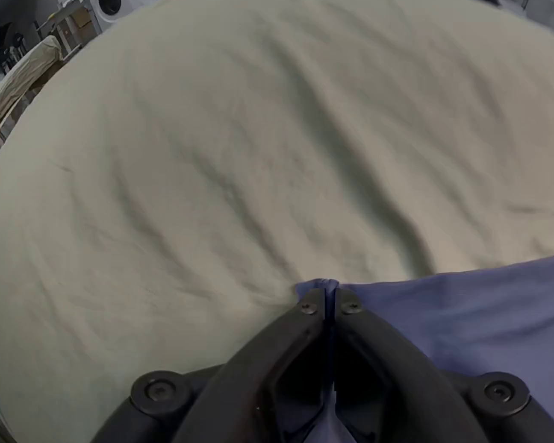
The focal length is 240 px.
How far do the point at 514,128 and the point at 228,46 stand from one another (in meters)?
0.356

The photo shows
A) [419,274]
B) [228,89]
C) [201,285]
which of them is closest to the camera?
[419,274]

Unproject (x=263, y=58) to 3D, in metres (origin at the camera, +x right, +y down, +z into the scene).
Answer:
(-0.024, -0.179, 0.231)

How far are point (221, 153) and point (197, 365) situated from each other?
149 millimetres

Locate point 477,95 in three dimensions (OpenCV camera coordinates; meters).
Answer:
(0.210, -0.131, 0.170)

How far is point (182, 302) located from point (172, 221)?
0.055 m

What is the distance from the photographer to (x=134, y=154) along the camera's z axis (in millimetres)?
202

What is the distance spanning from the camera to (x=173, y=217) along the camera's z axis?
167mm

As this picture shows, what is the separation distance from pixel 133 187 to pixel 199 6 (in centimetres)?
50.9

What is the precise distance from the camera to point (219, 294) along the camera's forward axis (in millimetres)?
145

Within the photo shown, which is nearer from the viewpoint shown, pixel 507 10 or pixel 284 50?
pixel 284 50

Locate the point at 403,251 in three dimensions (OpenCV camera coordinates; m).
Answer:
(0.075, 0.020, 0.132)

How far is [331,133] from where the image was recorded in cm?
17.2

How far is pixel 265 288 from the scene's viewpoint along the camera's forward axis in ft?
0.467

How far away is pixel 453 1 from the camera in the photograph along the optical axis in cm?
31.3

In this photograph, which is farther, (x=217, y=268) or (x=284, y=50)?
(x=284, y=50)

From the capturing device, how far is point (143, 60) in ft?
0.974

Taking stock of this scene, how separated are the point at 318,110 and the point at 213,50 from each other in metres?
0.193

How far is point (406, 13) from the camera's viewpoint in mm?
267

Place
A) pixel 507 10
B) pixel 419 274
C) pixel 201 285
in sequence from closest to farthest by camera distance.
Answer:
pixel 419 274 → pixel 201 285 → pixel 507 10

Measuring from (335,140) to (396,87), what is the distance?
9.6 cm

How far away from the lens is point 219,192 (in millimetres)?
168

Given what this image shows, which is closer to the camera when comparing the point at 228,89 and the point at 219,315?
the point at 219,315
